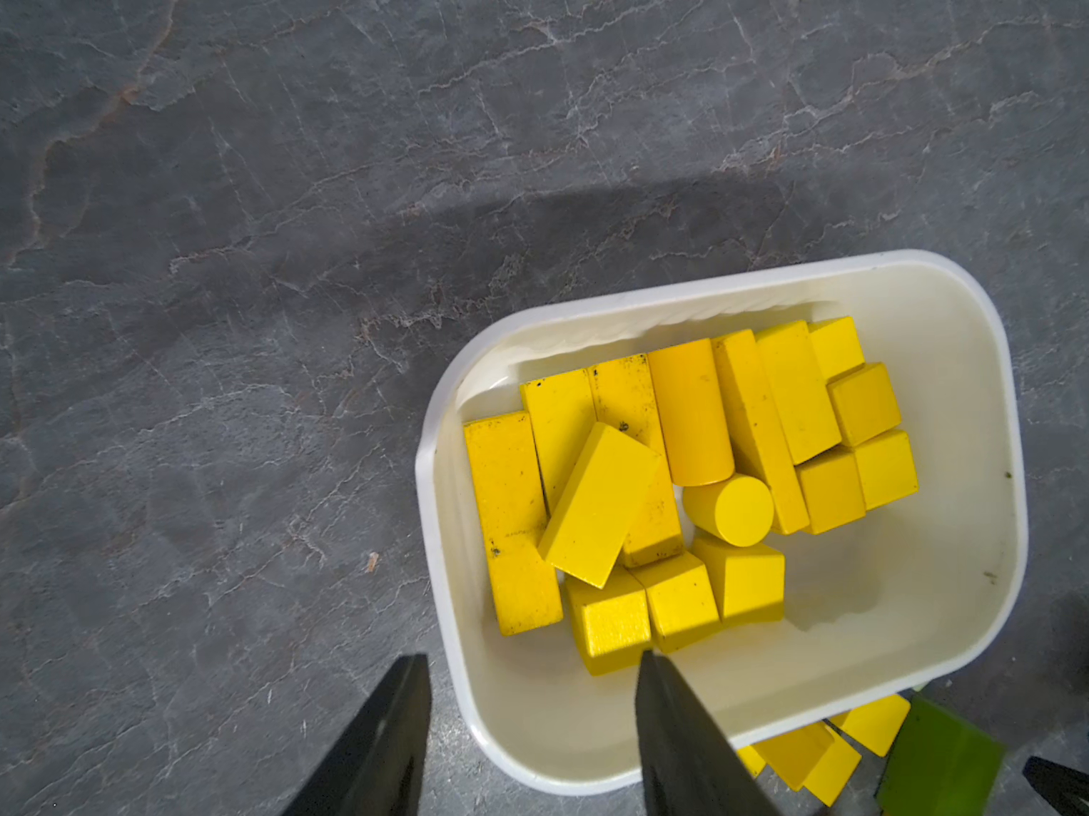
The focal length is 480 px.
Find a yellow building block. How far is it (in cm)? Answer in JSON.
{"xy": [596, 509], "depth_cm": 20.2}
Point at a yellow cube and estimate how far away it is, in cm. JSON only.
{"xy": [830, 479], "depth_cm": 22.0}
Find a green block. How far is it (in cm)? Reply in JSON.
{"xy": [944, 759], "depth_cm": 24.8}
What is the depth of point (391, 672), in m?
0.09
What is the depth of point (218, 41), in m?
0.20
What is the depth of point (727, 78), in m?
0.24
